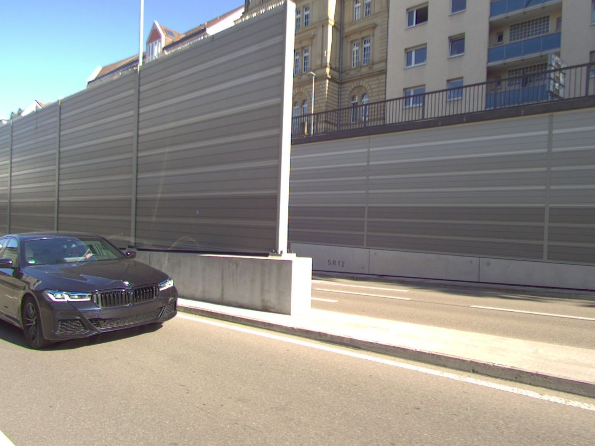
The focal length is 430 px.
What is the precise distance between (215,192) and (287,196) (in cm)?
183

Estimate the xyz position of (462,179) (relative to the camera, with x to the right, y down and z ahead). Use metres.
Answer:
(5.21, -1.34, 13.57)

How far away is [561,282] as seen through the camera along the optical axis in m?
11.6

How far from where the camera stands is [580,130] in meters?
11.4

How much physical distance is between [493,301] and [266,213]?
623 cm

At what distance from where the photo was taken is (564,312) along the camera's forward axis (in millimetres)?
8535

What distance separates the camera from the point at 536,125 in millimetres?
12177

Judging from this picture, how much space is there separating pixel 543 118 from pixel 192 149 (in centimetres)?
975

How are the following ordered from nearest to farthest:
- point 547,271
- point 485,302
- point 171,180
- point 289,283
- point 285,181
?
point 289,283 → point 285,181 → point 171,180 → point 485,302 → point 547,271

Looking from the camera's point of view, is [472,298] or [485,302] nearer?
[485,302]

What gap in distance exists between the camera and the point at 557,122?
1183 centimetres

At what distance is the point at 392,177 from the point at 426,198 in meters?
1.54

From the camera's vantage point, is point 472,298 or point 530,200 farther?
point 530,200

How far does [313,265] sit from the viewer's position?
6.92 metres

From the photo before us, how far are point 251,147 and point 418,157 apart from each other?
863 centimetres

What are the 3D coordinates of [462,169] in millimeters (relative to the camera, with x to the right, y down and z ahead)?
(5207, -1640, 13561)

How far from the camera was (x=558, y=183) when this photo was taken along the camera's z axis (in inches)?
463

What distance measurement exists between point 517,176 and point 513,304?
4.51 m

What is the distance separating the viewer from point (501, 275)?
41.6 feet

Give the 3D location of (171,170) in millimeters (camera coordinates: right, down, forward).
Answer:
(-2689, -1075, 9277)

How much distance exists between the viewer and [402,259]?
14840mm

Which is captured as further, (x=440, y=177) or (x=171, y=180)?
(x=440, y=177)

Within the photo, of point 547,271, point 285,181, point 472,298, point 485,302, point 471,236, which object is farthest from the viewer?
point 471,236
